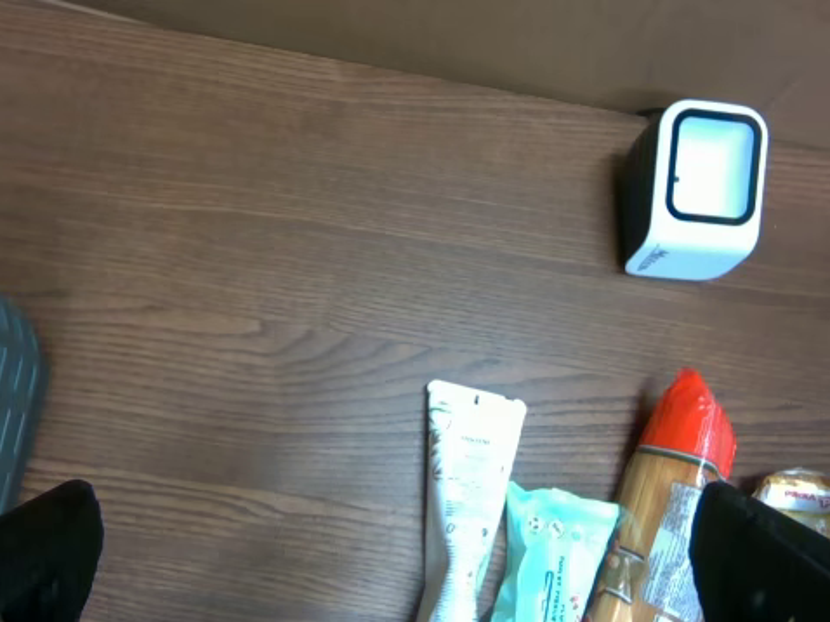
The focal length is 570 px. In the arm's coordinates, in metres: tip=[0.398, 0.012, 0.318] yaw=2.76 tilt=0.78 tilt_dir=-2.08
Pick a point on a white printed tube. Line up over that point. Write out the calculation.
White printed tube: pixel (476, 419)
Going straight down, the gripper lands at: (327, 502)
Error right in the image ~ 0.106 m
Error up in the image ~ 0.059 m
Image right, in the arm's axes = (cos(yaw), sin(yaw)) = (cos(2.76), sin(2.76)) = (-0.928, 0.372)
Image up, in the arm's axes = (-sin(yaw), cos(yaw)) = (-0.372, -0.928)
Move = error right * image right + error up * image up = 0.106 * (-0.928, 0.372) + 0.059 * (-0.372, -0.928) = (-0.120, -0.015) m
Goal = tip + move = (0.398, 0.012) + (-0.120, -0.015) = (0.278, -0.003) m
Length of the move = sqrt((-0.120)**2 + (-0.015)**2) = 0.121 m
Already lined up (within 0.02 m)? 0.121 >= 0.02, so no
